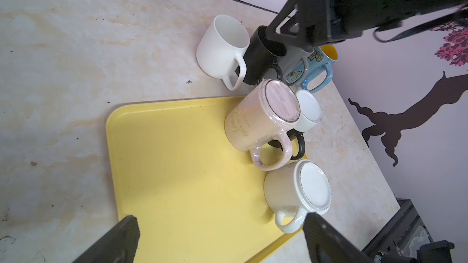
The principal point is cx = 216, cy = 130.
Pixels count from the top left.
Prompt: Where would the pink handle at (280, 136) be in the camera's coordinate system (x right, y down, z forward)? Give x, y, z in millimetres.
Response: [91, 17, 273]

